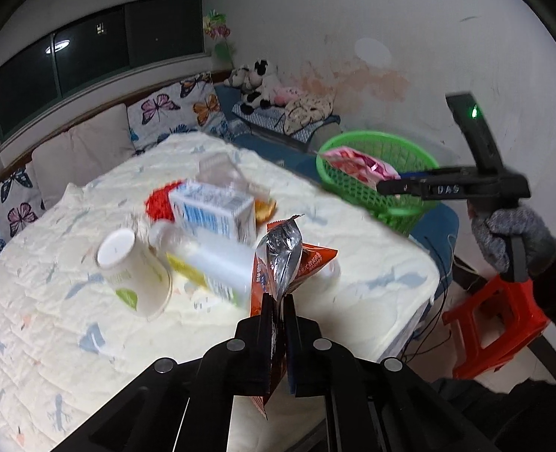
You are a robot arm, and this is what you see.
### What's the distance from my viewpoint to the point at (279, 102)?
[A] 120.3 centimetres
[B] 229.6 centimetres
[A]

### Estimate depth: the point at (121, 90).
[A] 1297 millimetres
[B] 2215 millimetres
[A]

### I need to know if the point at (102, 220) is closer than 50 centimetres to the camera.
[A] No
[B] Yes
[B]

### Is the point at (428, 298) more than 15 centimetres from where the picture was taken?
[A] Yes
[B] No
[A]

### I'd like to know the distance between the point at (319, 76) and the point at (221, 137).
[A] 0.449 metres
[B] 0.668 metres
[B]

